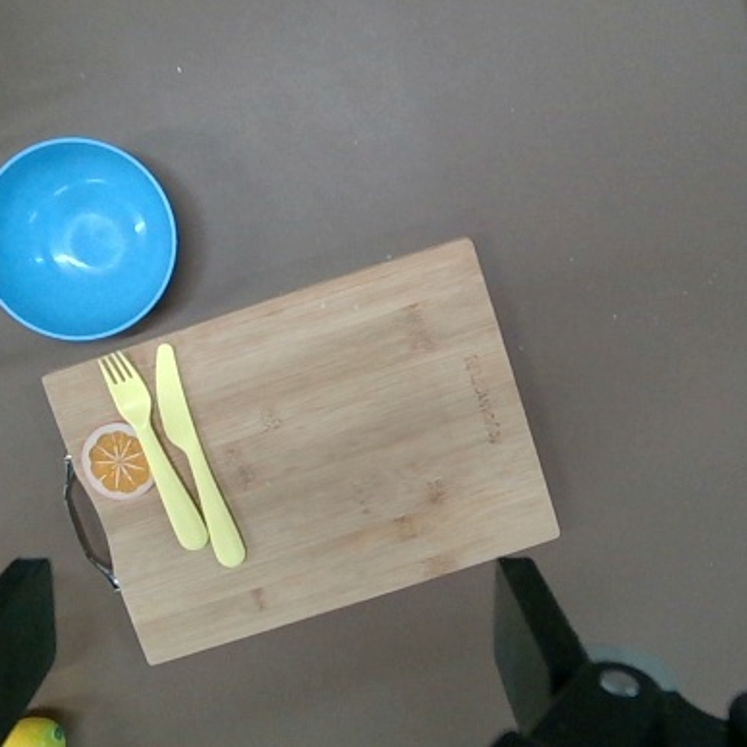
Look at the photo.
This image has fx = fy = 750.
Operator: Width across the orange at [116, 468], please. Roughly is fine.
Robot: Looks like 5 cm.
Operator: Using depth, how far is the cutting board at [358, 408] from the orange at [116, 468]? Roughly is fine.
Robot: approx 18 cm
